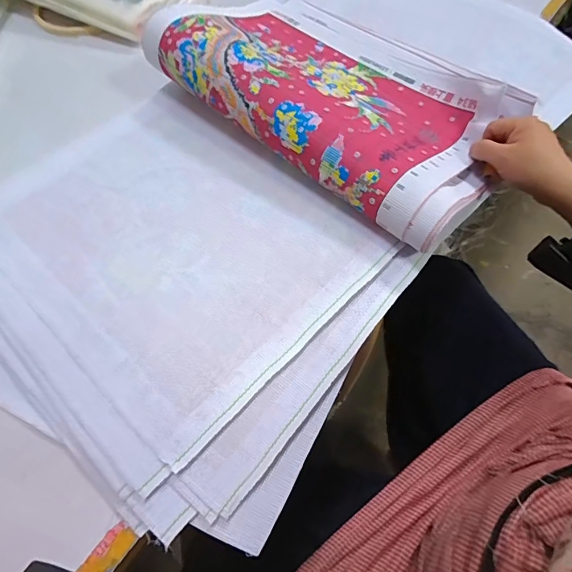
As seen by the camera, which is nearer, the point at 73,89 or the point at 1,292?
the point at 1,292

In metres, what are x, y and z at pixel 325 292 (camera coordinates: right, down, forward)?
(0.040, 0.007, 0.403)

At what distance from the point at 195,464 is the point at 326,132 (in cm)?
34.2

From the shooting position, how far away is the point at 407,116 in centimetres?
49.8

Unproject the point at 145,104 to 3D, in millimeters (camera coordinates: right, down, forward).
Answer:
(-189, -247, 579)

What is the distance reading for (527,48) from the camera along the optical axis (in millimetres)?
578

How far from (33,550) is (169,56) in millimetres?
523

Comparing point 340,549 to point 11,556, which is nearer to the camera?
point 11,556

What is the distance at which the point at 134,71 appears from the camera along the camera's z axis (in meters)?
0.636

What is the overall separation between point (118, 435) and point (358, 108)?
423 millimetres

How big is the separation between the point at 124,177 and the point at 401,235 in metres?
0.339

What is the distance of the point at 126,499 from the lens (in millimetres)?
330

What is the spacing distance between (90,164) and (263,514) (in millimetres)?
447

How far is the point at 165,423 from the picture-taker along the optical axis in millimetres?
352

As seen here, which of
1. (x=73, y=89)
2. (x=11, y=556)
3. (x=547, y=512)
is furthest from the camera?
(x=73, y=89)

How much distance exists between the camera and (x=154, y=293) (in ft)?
1.379

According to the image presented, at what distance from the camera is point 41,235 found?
0.472 meters

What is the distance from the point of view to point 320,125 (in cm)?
43.2

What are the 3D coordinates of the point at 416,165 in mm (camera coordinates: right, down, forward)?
(138, -127, 420)

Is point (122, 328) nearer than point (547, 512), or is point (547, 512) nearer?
point (547, 512)

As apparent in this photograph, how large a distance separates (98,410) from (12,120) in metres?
0.474

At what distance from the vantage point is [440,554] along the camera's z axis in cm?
35.0

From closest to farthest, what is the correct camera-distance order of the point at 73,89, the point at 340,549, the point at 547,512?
the point at 547,512, the point at 340,549, the point at 73,89
